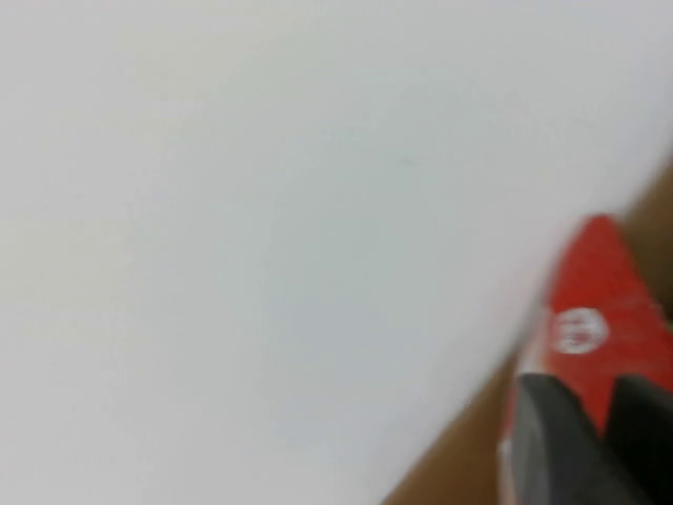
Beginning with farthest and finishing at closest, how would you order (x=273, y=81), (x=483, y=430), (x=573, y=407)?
(x=483, y=430)
(x=273, y=81)
(x=573, y=407)

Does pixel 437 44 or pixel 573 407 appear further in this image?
pixel 437 44

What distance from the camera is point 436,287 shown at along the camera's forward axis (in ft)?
1.149

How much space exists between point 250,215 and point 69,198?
0.086m

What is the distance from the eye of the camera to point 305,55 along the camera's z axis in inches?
11.31

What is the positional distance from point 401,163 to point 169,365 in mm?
167

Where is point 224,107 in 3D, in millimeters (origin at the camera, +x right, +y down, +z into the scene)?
(-50, -71, 294)

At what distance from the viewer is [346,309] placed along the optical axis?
34.9cm

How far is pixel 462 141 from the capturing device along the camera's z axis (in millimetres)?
315

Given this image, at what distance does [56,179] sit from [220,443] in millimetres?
177

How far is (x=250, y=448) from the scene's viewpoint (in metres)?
0.382

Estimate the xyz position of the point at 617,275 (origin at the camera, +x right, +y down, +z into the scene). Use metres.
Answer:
(0.138, 0.007, 0.309)

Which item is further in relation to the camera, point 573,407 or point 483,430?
point 483,430

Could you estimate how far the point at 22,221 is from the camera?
0.308 m

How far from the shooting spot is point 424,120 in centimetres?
30.8

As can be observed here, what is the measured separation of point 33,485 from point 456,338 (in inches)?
10.29

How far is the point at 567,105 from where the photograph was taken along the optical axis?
1.035ft
